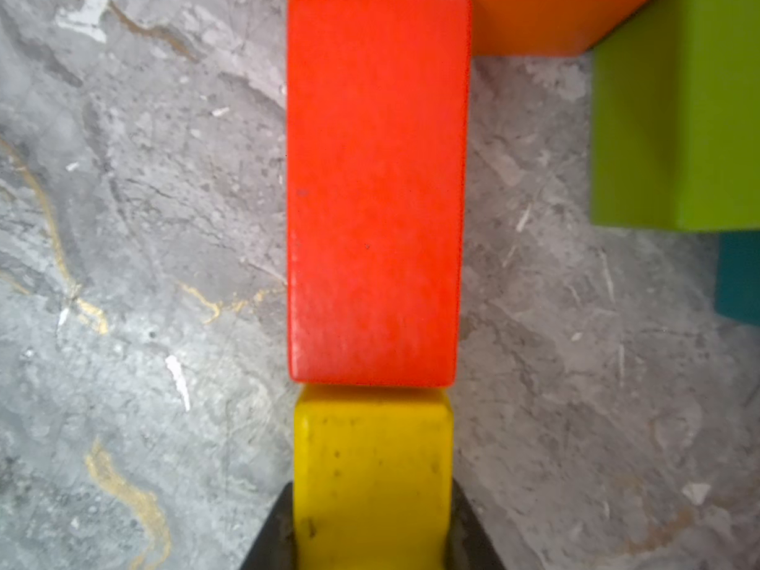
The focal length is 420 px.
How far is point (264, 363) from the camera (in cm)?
10.3
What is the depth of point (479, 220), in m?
0.097
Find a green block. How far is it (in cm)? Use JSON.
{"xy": [737, 73], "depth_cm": 6.3}
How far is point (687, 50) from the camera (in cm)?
6.3
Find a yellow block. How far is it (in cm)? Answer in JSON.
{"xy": [374, 437], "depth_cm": 7.2}
